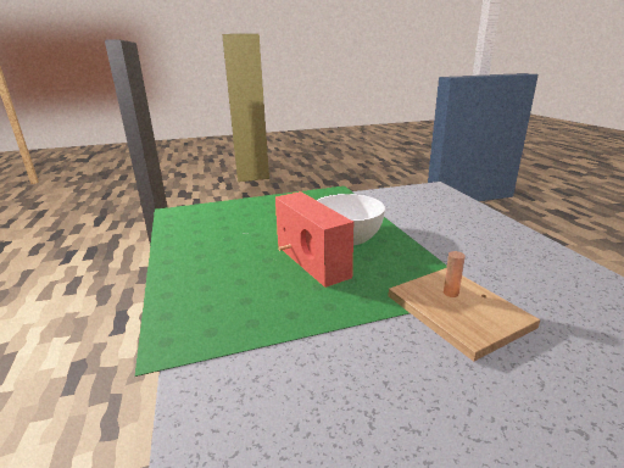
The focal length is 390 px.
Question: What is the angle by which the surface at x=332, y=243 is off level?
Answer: 90 degrees

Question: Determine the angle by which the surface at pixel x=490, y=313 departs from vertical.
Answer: 90 degrees

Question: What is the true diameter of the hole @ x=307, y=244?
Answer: 36 millimeters

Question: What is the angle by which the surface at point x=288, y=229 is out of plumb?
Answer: 0 degrees

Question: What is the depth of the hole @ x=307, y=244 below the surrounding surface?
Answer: 7 millimeters

